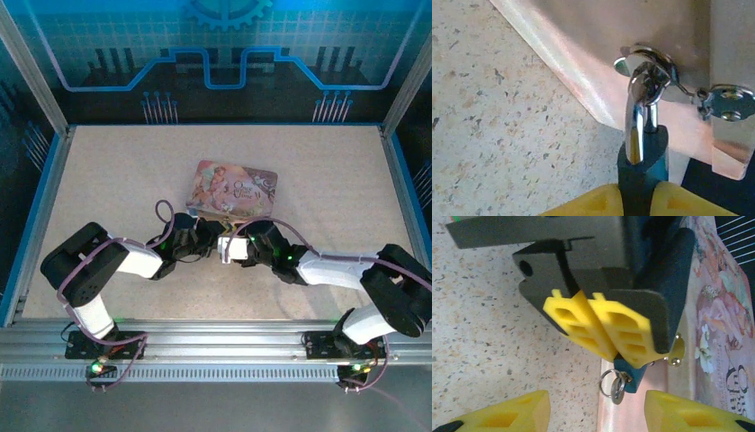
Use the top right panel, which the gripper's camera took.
Question: From the wrist cam's point of view, where is the dark bluish padlock at pixel (641, 174) relative to the gripper's aim, horizontally and vertically? [centimeters]
Answer: Right 0.1 centimeters, up 1.4 centimeters

